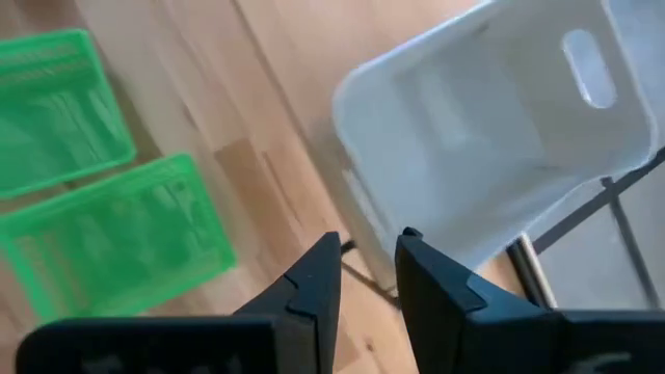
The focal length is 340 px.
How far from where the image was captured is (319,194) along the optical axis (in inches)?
15.44

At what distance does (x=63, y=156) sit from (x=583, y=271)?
90.68 inches

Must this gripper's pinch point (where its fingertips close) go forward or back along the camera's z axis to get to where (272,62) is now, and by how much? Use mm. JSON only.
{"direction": "forward", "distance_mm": 117}

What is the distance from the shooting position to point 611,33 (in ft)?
0.693

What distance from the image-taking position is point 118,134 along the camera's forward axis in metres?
0.326

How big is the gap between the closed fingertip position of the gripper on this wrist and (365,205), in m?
0.068

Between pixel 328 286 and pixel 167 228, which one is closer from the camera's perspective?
pixel 328 286

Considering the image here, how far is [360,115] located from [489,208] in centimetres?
12.2

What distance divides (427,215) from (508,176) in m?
0.073

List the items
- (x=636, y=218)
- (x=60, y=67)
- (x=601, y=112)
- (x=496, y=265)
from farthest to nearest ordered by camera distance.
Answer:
(x=636, y=218) → (x=496, y=265) → (x=60, y=67) → (x=601, y=112)

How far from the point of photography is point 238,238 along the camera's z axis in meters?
0.364

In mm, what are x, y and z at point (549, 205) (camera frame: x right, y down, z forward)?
(145, 12, 229)

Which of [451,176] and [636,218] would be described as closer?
[451,176]

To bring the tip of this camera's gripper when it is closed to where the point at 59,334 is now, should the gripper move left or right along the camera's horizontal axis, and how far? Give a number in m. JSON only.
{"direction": "left", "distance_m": 0.039}

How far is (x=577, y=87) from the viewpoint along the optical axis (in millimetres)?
238

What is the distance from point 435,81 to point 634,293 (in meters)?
2.507

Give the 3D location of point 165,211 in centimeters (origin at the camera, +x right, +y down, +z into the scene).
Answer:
(-17.4, 2.4, 34.0)

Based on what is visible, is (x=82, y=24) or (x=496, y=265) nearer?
(x=82, y=24)

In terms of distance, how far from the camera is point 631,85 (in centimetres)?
21.5

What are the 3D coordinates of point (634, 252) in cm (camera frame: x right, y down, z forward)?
(176.0, 38.6, 197.5)

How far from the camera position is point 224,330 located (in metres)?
0.034

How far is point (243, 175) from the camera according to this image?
1.196 feet

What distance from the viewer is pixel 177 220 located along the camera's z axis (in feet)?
1.125

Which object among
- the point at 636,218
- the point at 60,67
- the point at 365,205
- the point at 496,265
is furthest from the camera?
the point at 636,218

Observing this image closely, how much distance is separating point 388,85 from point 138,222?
272 millimetres

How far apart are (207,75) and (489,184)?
295mm

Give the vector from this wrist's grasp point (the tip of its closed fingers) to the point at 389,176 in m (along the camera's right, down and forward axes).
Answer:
(0.028, -0.027, 0.144)
